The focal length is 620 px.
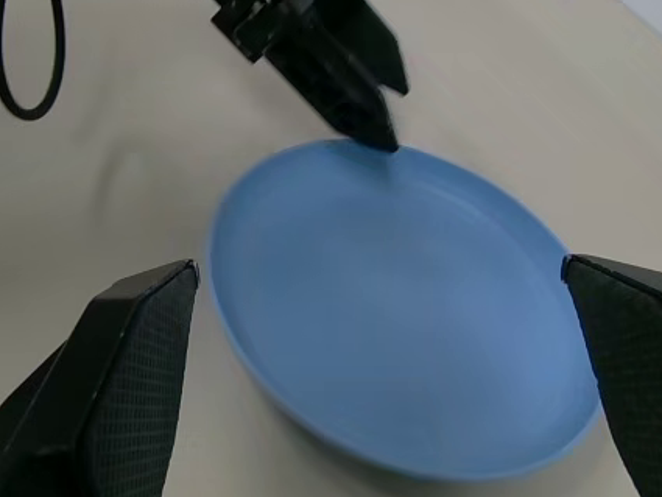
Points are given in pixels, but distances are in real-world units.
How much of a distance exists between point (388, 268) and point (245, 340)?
89mm

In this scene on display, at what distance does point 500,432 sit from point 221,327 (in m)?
0.120

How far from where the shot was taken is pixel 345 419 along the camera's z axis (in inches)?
9.24

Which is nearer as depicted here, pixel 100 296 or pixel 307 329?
pixel 100 296

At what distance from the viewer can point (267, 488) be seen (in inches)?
8.45

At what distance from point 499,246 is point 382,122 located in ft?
0.309

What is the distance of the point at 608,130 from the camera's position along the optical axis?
0.471 meters

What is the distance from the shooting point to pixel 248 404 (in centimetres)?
23.4

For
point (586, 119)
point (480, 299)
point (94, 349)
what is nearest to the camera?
point (94, 349)

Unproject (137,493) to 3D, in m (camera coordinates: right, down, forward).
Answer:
(-0.023, 0.029, 0.074)

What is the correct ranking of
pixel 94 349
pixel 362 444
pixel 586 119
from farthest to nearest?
pixel 586 119 → pixel 362 444 → pixel 94 349

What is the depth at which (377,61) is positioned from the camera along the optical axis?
315 millimetres

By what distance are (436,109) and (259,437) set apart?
0.267m

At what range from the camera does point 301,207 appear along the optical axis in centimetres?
30.9

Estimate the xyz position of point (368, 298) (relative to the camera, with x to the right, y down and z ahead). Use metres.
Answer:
(0.017, 0.023, 0.286)

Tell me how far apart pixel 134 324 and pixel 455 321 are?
23.4cm

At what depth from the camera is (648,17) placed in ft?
2.212

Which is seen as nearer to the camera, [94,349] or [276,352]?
[94,349]

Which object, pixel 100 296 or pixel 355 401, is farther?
pixel 355 401

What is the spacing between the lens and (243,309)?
0.258 metres

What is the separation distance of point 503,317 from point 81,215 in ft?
0.666

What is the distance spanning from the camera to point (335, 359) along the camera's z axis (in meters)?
0.256

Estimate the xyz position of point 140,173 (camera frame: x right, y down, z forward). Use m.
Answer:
(-0.093, -0.036, 0.298)
